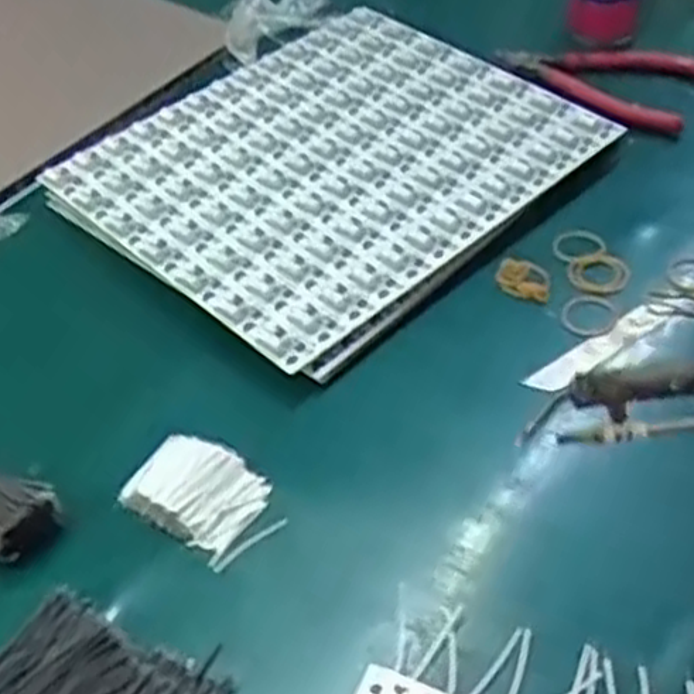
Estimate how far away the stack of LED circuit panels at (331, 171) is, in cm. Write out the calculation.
Endpoints: (39, 179), (623, 129)
Physical size ~ 38.5 cm
Apparent size = sqrt((623 - 39)**2 + (179 - 129)**2) = 586 px
Focal length ~ 1010 px
Depth = focal length * physical size / apparent size = 1010 * 38.5 / 586 = 66.4 cm
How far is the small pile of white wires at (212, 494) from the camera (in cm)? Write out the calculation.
Endpoints: (154, 449), (274, 533)
Physical size ~ 7.0 cm
Apparent size = sqrt((274 - 154)**2 + (533 - 449)**2) = 146 px
Depth = focal length * physical size / apparent size = 1010 * 7.0 / 146 = 48.4 cm
